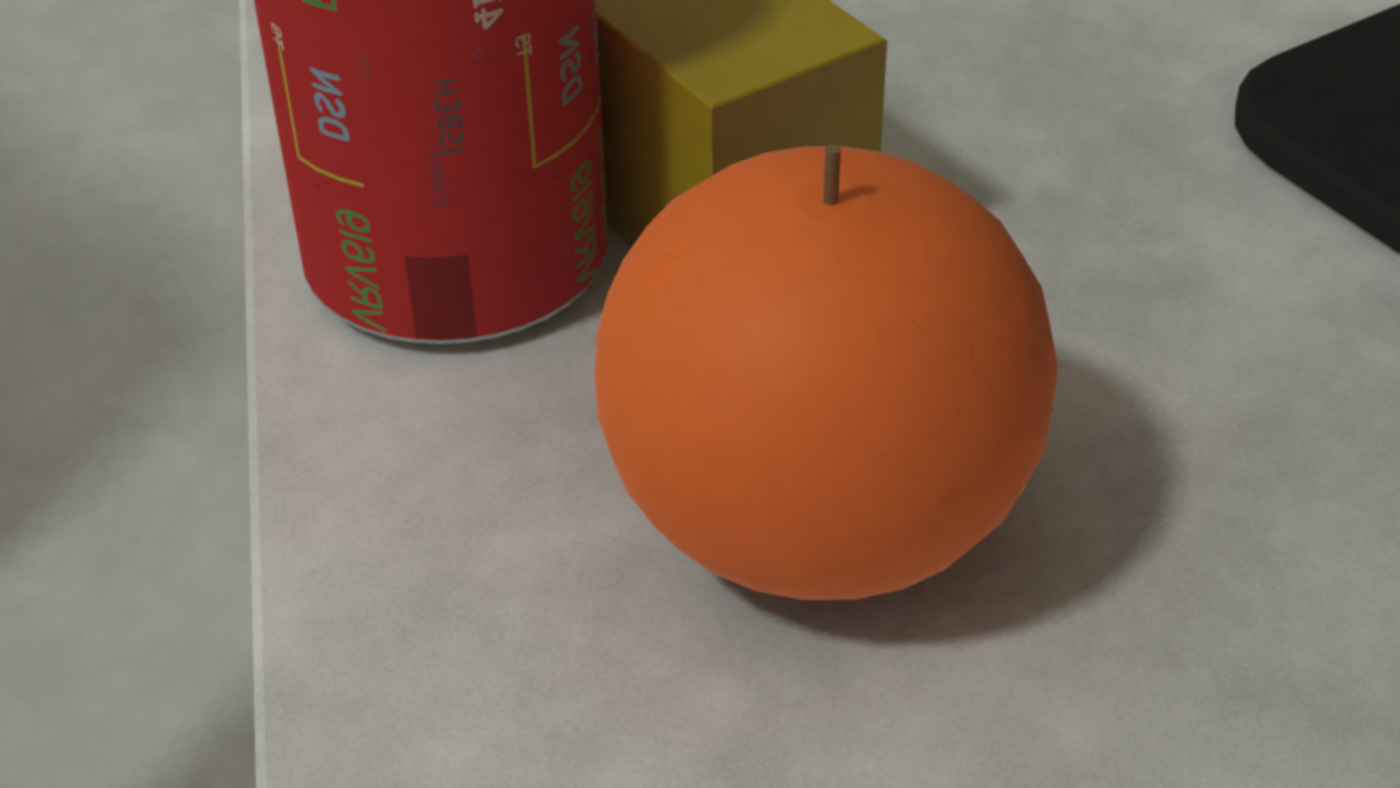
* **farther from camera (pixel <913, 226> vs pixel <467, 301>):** Pixel <467, 301>
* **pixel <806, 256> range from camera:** 31.4 centimetres
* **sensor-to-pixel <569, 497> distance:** 37.7 centimetres
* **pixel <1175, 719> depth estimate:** 33.5 centimetres
